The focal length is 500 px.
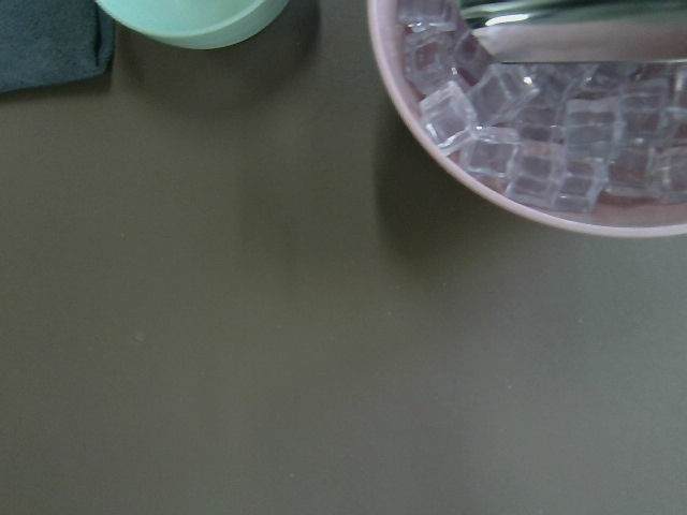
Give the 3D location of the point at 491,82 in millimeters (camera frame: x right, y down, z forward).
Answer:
(72, -85, 243)

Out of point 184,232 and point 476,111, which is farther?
point 184,232

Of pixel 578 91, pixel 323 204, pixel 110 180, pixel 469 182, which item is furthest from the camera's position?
pixel 110 180

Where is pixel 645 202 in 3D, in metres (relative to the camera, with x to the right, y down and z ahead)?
(0.138, -0.025, 0.228)

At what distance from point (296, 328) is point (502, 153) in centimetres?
15.7

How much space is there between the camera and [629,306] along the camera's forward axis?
0.280 meters

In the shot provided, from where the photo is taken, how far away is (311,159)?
31.1cm

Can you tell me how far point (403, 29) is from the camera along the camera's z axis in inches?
9.43

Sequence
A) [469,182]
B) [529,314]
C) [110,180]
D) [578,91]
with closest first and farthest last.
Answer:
[469,182]
[578,91]
[529,314]
[110,180]

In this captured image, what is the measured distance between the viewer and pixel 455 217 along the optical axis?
0.297 m

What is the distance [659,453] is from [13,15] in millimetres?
495

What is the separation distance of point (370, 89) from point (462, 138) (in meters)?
0.093

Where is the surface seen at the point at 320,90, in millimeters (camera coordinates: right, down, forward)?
(-15, -104, 313)

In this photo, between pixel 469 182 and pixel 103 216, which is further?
pixel 103 216

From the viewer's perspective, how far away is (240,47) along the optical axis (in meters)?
0.322

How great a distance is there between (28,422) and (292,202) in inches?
9.03

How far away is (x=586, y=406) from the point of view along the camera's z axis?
281 mm

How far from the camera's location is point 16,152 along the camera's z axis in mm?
339

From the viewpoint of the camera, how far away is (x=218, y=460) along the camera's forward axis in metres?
0.310

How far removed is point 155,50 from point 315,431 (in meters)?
0.268

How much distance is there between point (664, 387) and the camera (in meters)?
0.275

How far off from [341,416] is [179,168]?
0.188 m
